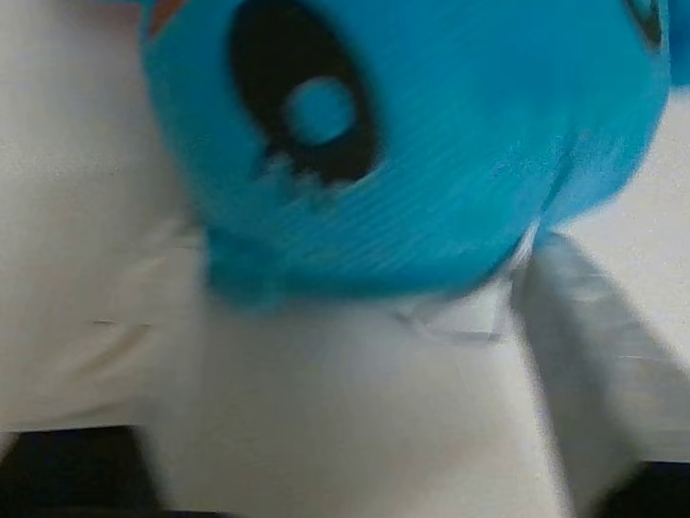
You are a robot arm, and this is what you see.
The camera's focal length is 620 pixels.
camera range to pixel 671,283: 19.6 centimetres.
distance from camera to pixel 507,445: 15.1 centimetres.
pixel 345,431 depth value: 13.9 centimetres.
distance from camera to pixel 78,132: 15.6 centimetres.
